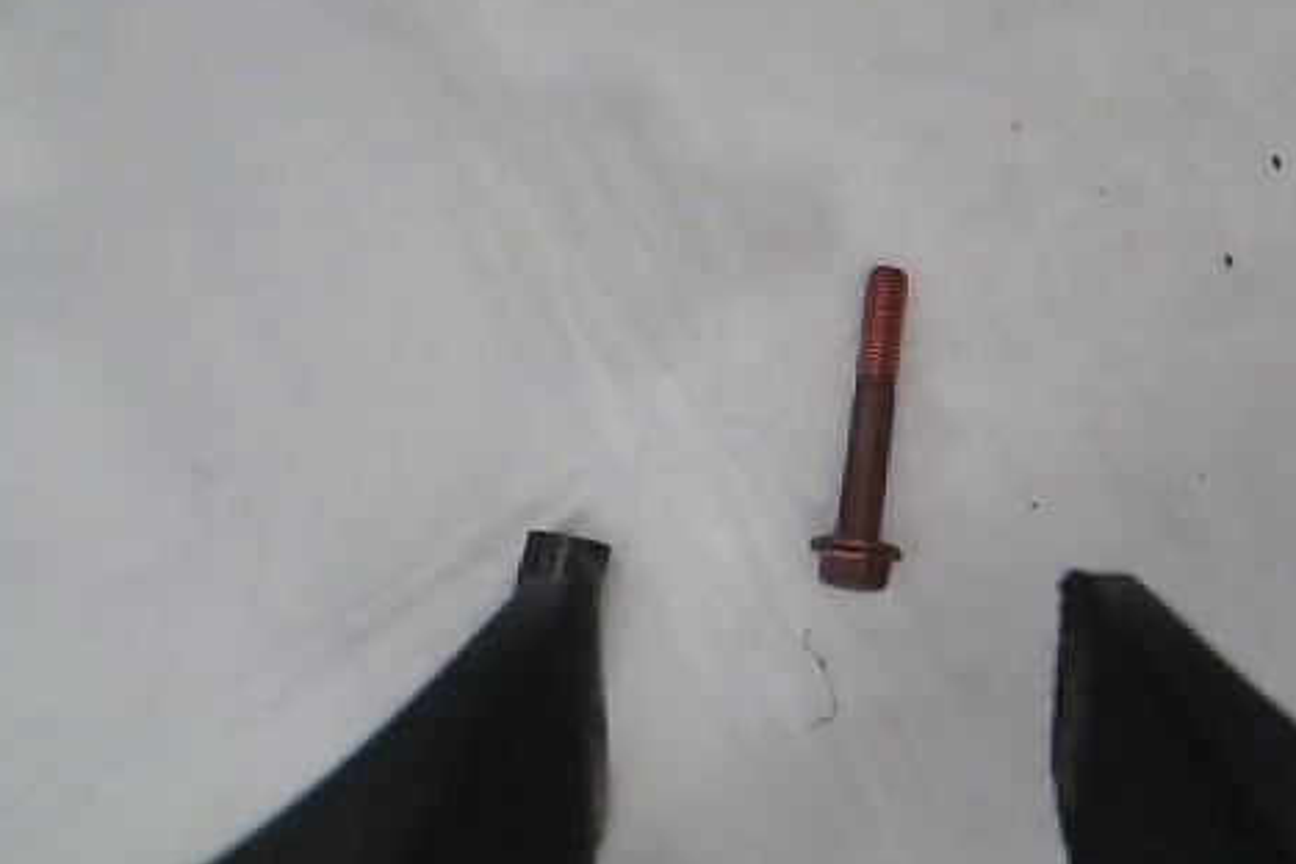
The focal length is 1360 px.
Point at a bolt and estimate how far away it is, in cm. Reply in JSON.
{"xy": [857, 558], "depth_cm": 29.5}
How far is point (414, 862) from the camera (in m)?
0.07
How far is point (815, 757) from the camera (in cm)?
30.0
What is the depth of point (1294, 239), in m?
0.35
